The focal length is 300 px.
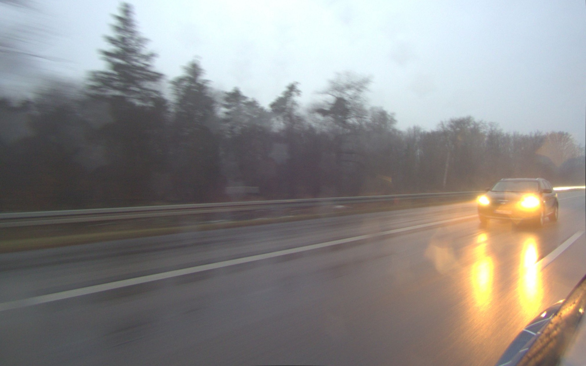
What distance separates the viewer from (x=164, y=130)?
20.2m

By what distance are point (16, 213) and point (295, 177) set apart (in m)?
34.9

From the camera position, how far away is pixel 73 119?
21.6 m

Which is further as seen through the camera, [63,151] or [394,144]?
[394,144]

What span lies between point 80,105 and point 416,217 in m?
22.4

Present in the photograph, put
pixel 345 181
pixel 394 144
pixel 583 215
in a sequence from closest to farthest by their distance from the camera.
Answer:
pixel 583 215
pixel 345 181
pixel 394 144

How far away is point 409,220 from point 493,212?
9.20ft

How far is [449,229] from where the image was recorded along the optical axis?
9536mm

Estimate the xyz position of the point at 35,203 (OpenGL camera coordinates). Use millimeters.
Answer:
(-6002, -555, -7177)

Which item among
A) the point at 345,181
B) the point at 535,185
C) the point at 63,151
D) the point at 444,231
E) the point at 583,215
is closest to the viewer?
the point at 444,231

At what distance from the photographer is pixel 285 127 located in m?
39.2

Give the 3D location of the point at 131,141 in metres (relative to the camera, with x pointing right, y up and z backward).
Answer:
(-8.83, 2.02, -16.91)

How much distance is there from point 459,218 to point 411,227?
4258 millimetres

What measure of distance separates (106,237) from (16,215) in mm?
1887

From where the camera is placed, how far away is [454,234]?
8373 millimetres

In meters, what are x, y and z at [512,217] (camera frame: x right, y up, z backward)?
(7.71, -1.26, -10.45)

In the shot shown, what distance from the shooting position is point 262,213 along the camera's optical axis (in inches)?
987

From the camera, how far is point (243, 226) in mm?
10078

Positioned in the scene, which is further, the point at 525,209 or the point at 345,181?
the point at 345,181

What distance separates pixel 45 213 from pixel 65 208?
41 cm

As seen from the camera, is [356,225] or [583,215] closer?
[356,225]

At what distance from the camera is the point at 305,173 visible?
4113cm

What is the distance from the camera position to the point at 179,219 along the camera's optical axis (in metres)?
19.9
